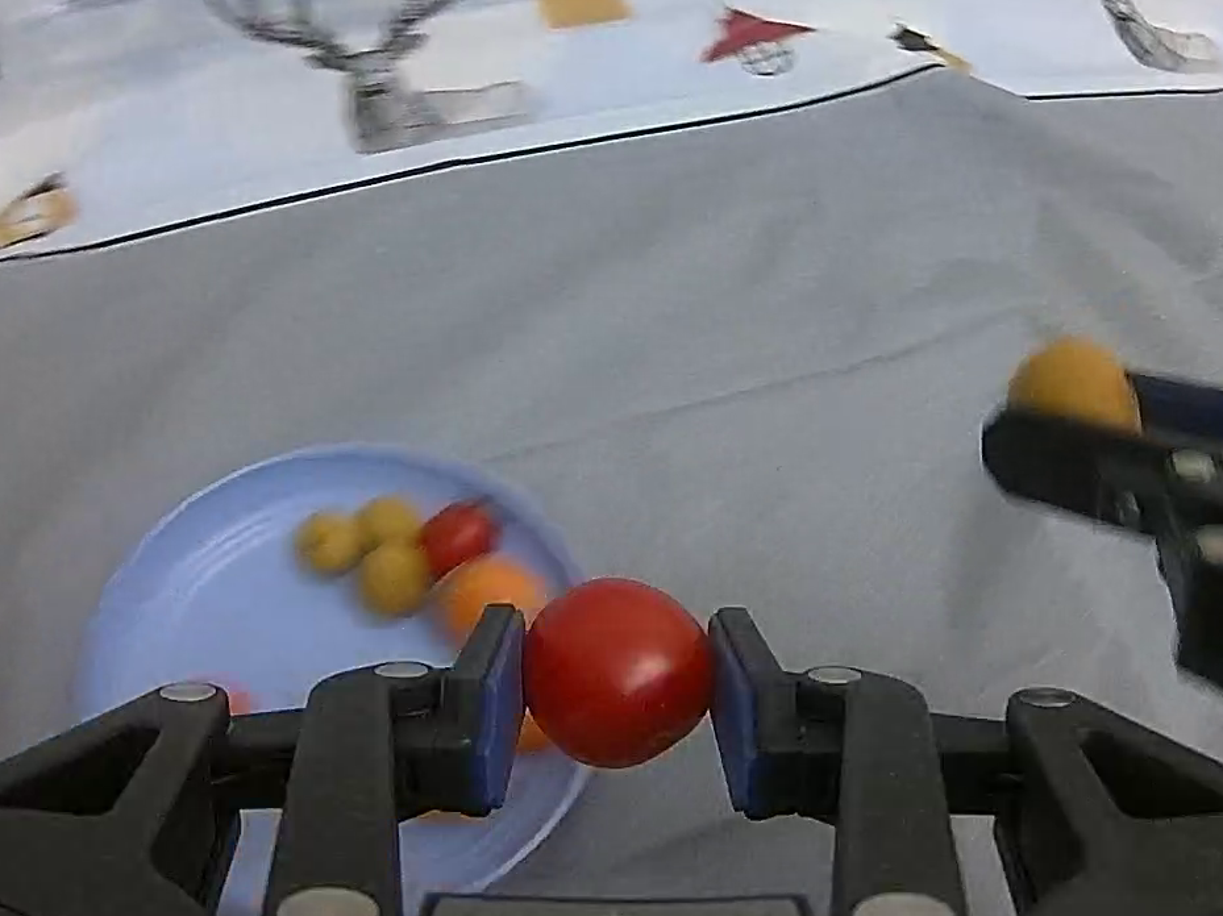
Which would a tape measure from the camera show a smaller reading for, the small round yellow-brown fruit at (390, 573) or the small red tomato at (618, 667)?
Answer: the small red tomato
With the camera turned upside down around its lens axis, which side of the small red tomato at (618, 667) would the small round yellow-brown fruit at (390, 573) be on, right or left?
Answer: right
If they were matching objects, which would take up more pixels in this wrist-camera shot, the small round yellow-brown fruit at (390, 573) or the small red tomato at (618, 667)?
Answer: the small red tomato
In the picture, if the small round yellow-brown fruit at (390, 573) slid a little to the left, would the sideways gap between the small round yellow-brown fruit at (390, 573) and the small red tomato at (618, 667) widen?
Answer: yes
